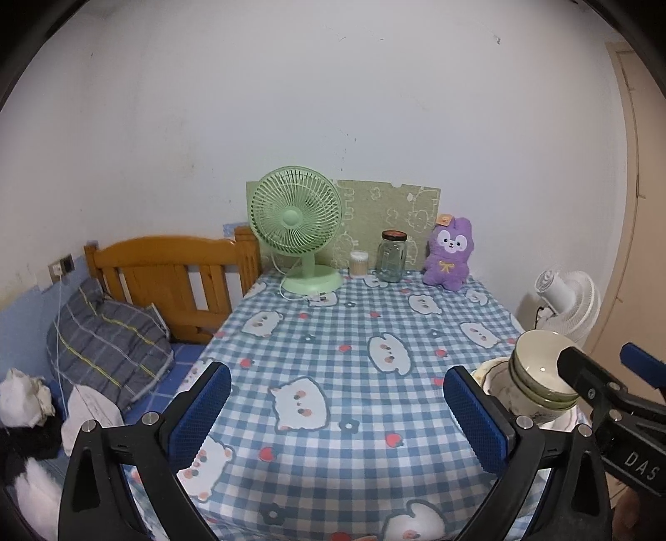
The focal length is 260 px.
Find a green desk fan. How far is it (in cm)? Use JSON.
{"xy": [294, 203], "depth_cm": 51.3}
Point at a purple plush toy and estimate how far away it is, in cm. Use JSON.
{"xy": [449, 243], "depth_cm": 67.2}
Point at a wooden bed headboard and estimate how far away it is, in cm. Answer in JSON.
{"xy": [153, 265], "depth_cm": 80.7}
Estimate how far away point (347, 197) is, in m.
0.719
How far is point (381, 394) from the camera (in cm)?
36.6
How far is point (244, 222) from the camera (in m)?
0.758
